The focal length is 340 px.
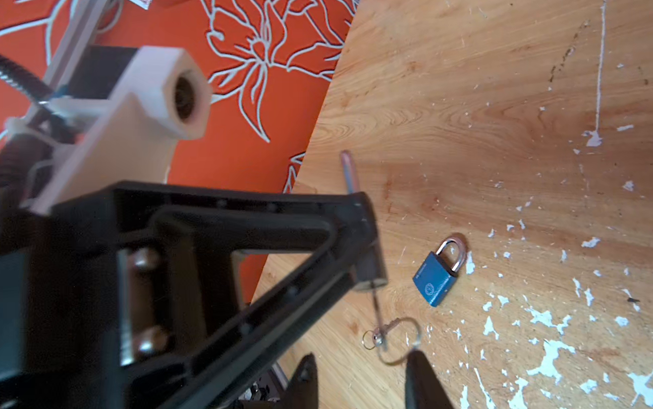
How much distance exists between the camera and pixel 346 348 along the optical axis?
42.6cm

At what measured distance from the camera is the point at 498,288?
0.278 meters

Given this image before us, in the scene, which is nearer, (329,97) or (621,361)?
(621,361)

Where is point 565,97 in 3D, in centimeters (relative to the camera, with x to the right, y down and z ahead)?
(21.0, -8.8, 27.0)

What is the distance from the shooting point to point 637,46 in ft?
0.756

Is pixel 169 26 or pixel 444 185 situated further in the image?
pixel 169 26

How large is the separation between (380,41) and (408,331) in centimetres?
47.6

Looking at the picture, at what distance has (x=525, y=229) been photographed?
271mm

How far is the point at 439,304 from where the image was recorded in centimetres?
32.6

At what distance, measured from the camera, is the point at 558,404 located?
0.221 meters

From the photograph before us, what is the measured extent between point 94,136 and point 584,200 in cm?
29.8

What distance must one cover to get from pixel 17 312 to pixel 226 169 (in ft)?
2.181

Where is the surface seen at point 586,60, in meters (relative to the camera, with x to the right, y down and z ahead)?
(0.225, -0.116, 0.262)

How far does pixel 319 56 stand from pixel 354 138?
31.1 centimetres

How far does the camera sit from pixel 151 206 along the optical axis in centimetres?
11.1

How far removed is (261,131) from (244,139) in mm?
41

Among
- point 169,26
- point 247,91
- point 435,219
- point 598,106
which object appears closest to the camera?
point 598,106

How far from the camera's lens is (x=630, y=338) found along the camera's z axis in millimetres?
196

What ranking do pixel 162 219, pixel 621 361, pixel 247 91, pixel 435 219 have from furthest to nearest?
pixel 247 91
pixel 435 219
pixel 621 361
pixel 162 219

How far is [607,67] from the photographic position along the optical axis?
0.245 meters

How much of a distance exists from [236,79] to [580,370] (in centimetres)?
70.2

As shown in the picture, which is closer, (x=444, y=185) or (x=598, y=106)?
(x=598, y=106)

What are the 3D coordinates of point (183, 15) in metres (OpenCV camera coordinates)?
(-0.268, -0.338, 0.656)
